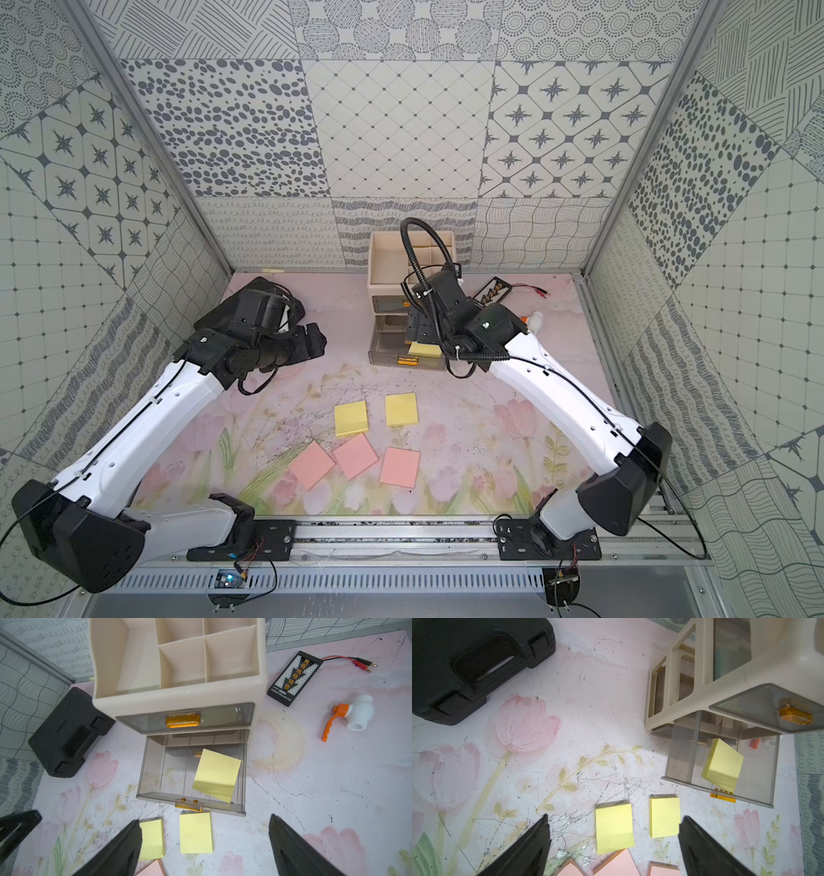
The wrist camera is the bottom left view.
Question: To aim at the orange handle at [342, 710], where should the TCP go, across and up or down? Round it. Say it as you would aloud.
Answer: right: thirty-one centimetres, up: one centimetre

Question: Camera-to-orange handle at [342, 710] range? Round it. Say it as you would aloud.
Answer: thirty-three centimetres

